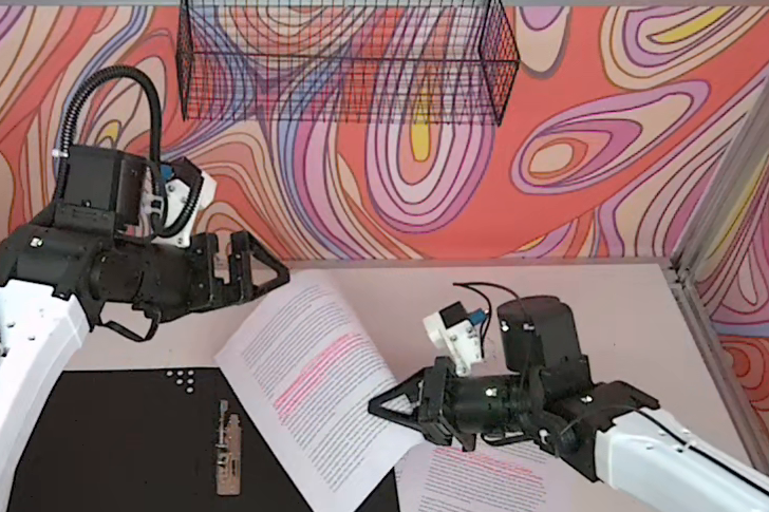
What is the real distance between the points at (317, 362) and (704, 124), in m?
0.683
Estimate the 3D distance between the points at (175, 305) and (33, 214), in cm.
58.8
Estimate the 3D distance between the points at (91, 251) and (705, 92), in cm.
91.7
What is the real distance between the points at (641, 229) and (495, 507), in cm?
57.9
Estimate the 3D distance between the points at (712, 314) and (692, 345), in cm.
12.2
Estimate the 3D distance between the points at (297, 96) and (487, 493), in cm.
59.0
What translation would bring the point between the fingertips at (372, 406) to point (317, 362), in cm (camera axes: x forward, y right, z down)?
5.9, -5.7, -4.6
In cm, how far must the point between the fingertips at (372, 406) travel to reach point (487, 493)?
24.8
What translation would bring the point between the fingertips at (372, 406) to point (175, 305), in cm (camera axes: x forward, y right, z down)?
-11.7, -19.5, -10.4
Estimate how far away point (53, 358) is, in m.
0.544
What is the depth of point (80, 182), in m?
0.618
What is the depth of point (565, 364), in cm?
68.7
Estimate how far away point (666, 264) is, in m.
1.275
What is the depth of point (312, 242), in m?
1.260
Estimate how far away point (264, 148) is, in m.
1.130
